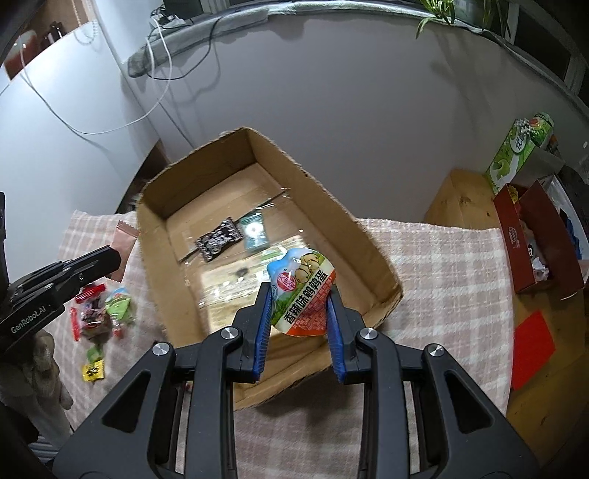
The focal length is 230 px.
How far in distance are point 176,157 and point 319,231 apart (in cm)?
72.2

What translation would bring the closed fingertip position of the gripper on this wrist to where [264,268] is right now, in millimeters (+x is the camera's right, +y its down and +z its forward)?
(-27, -6, 59)

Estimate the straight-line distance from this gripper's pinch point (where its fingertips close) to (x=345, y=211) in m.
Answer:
0.081

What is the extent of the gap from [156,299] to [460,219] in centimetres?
68.0

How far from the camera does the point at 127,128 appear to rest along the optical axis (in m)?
0.480

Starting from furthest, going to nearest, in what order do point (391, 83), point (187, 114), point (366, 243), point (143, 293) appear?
point (187, 114) > point (391, 83) > point (143, 293) > point (366, 243)

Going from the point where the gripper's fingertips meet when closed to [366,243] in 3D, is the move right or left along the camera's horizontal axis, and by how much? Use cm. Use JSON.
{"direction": "right", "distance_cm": 5.4}

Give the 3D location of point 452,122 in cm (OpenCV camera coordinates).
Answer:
(41.3, -28.8, 43.9)

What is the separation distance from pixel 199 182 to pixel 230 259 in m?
0.119

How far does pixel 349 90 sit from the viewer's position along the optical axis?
1.459 ft

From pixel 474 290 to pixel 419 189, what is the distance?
1.956 feet

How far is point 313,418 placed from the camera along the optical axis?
0.502 feet

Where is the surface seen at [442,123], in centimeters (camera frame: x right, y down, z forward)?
(38.4, -28.5, 45.4)

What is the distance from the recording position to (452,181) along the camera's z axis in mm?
565

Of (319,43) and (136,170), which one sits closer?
(319,43)

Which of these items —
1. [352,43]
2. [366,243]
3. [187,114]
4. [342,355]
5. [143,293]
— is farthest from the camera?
[187,114]

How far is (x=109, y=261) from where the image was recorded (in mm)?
128

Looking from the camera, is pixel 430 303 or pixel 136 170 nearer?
pixel 430 303

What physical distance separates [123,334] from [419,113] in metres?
0.725

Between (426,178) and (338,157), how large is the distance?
0.300 metres

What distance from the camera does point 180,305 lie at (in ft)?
0.614

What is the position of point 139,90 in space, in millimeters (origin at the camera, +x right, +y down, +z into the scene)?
(-465, -424, 453)

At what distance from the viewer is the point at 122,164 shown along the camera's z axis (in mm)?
498

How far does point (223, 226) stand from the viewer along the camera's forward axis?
24.5 centimetres

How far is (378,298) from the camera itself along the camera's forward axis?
0.626ft

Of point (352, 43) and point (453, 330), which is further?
point (352, 43)

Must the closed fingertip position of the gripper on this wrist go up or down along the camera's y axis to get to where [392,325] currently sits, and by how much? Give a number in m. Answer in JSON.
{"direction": "down", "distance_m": 0.050}
